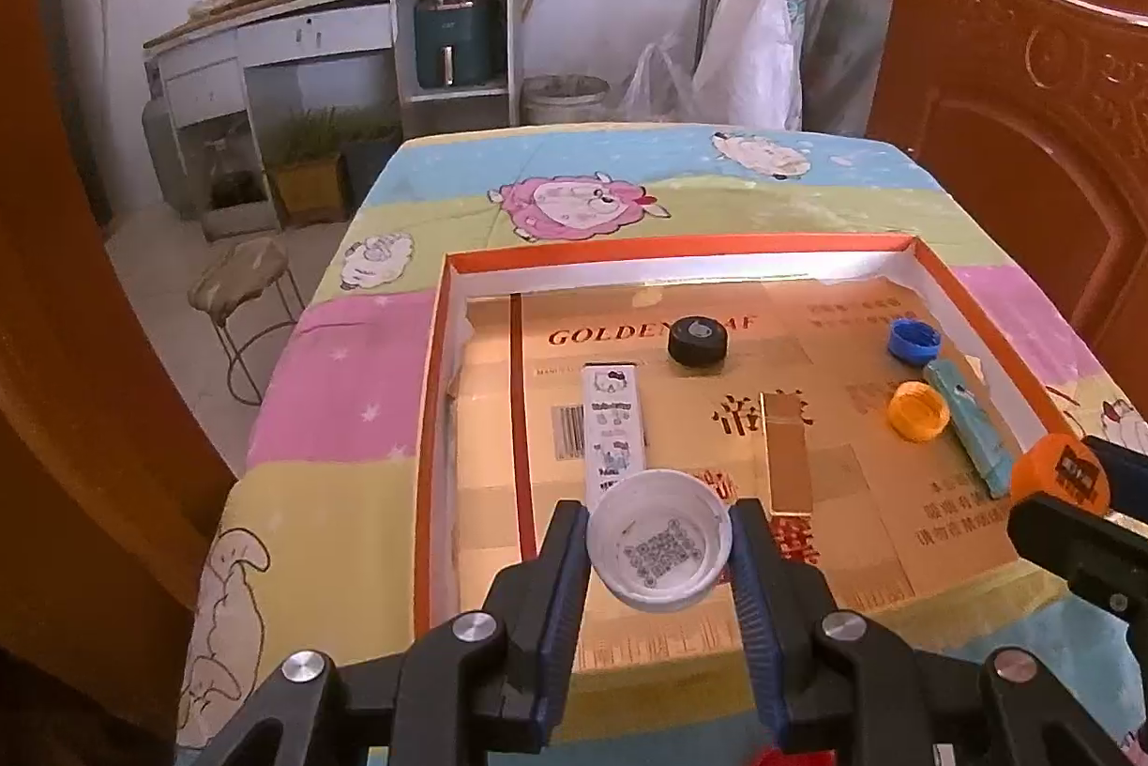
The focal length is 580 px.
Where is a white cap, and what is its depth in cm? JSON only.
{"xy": [659, 539], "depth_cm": 11.5}
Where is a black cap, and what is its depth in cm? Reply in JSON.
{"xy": [697, 342], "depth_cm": 28.0}
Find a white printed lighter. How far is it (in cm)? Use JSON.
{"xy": [614, 431], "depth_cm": 23.7}
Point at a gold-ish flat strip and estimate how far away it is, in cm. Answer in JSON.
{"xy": [784, 454], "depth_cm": 24.8}
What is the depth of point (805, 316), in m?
0.326
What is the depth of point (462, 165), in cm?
46.4
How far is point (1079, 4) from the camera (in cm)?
46.3
